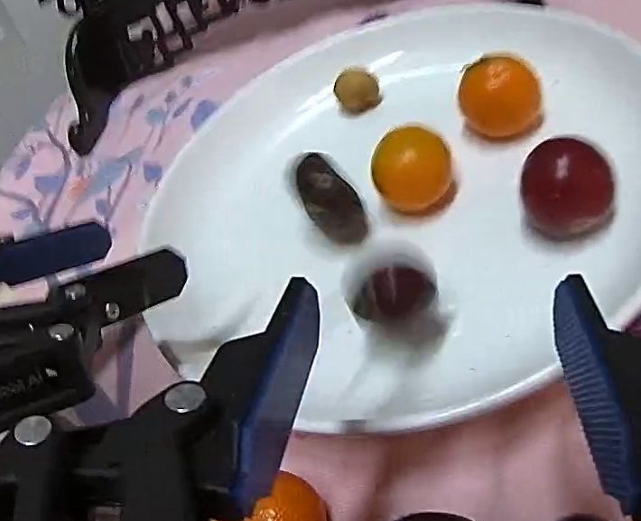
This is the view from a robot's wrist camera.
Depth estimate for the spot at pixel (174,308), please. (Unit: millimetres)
About 241 millimetres from the camera.

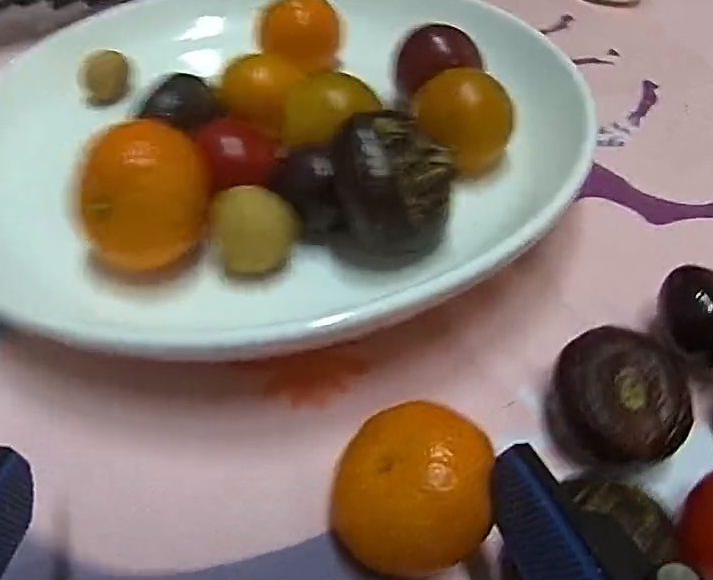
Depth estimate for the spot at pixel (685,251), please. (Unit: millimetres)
About 203 millimetres from the camera.

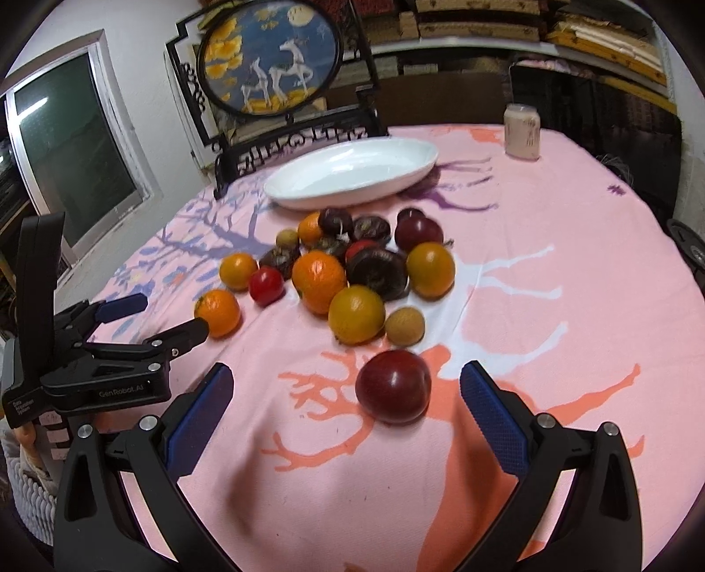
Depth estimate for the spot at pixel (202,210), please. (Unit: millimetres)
About 498 millimetres from the camera.

